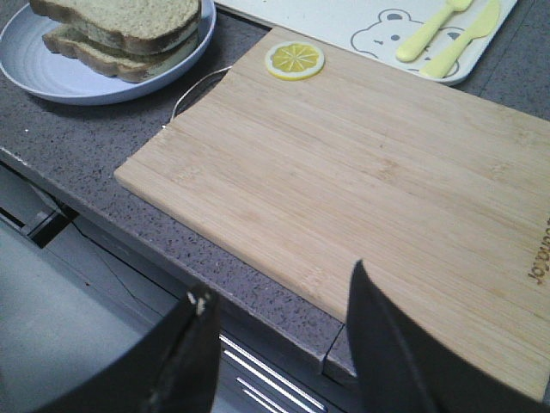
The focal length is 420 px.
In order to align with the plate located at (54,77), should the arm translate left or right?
Left.
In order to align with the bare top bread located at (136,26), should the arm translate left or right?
Left.
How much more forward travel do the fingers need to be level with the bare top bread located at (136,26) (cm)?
33 cm.
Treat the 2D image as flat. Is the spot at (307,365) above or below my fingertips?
Below.
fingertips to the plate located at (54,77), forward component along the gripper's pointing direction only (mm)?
356 mm.
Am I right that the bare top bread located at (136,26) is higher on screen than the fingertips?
Yes.
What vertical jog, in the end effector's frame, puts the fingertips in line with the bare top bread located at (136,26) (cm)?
Up 8 cm.
